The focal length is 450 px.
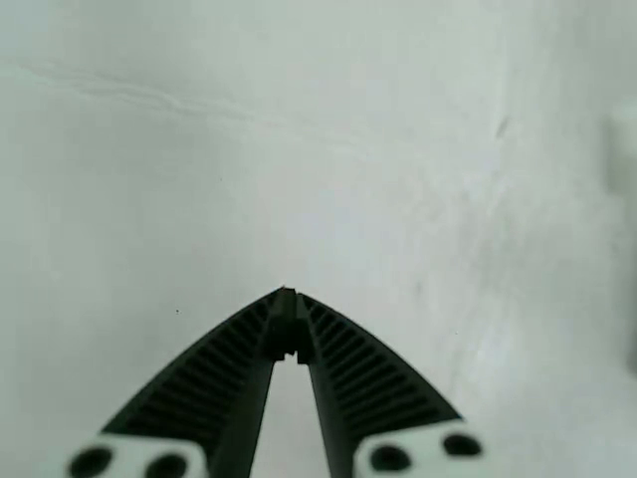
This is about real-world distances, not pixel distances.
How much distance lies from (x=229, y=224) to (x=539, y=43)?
0.181m

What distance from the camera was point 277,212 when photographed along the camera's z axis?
24.5cm

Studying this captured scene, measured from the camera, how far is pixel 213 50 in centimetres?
24.6

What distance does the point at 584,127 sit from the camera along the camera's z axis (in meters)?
0.214

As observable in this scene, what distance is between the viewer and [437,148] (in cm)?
22.7

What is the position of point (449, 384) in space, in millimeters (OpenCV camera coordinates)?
(67, 75, 232)

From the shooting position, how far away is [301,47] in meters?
0.237

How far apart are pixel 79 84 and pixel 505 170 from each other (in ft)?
0.792

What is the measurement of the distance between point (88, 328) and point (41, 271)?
46 mm

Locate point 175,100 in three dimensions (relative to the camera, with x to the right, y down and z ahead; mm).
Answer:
(-80, -78, 252)

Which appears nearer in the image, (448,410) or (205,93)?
(448,410)

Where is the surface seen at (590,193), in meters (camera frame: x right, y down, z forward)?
(0.130, -0.022, 0.215)

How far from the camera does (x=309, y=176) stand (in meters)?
0.240

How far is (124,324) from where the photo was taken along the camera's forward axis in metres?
0.266

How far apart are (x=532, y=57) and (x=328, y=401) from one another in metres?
0.200

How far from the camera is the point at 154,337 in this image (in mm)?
263

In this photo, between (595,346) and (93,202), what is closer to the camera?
(595,346)

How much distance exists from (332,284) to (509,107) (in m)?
0.124

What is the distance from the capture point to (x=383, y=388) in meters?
0.092

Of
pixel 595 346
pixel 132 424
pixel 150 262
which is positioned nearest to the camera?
pixel 132 424

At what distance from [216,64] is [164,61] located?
0.101 ft

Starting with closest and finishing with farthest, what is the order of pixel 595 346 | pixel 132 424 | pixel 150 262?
pixel 132 424 → pixel 595 346 → pixel 150 262

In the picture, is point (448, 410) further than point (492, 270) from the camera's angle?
No
